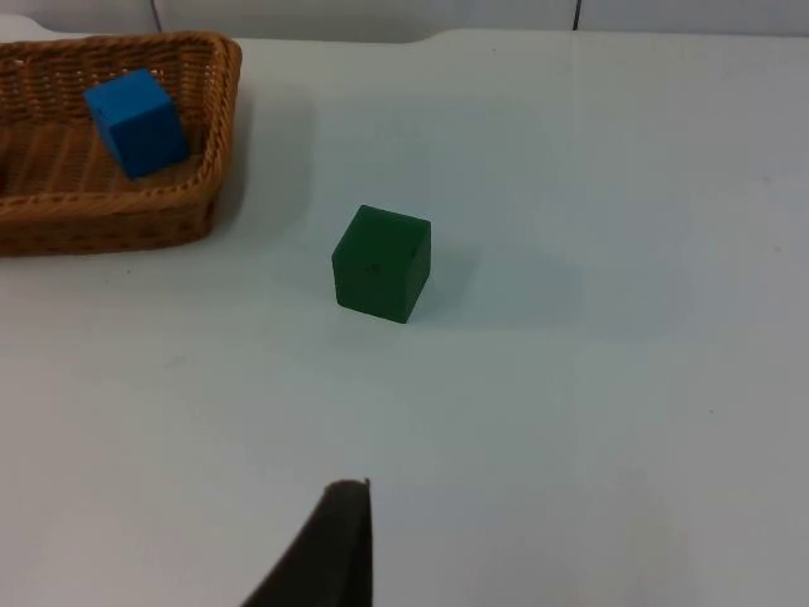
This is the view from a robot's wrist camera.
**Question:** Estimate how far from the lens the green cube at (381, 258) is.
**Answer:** That's 46.4 cm.

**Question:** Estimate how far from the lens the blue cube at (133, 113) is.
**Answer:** That's 53.7 cm.

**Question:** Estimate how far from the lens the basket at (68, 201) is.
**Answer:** That's 48.5 cm.

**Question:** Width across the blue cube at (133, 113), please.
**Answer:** Roughly 5.6 cm.

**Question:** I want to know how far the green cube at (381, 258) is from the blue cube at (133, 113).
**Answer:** I get 21.6 cm.

